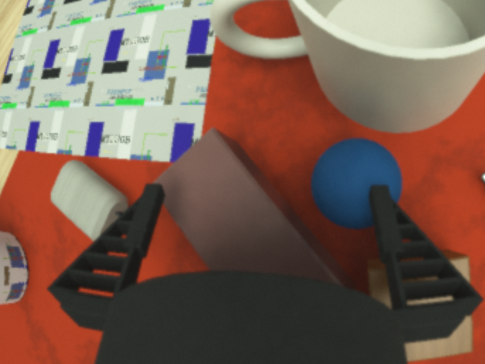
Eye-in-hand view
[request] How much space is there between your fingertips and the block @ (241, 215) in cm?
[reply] 2.1
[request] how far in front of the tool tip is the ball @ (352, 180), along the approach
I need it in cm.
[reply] 0.6
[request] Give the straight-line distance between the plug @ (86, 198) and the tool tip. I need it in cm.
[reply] 11.4
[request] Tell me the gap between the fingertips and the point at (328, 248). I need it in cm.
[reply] 5.8
